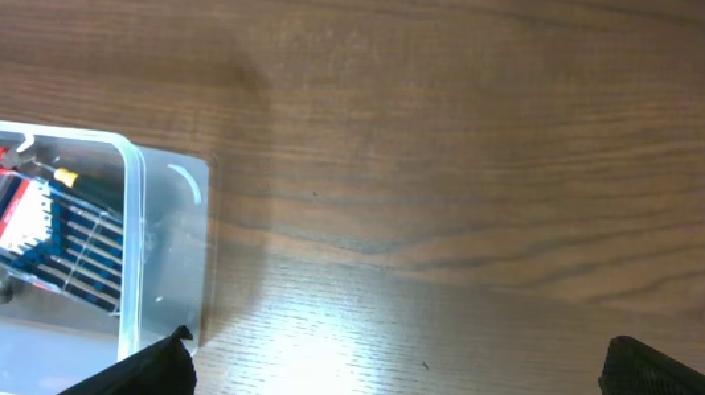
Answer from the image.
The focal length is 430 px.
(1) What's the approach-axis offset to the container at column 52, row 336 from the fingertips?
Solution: 22.1 centimetres
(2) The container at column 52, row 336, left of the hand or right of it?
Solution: left
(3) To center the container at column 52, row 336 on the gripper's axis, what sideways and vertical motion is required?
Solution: 30.2 centimetres left; 18.1 centimetres down
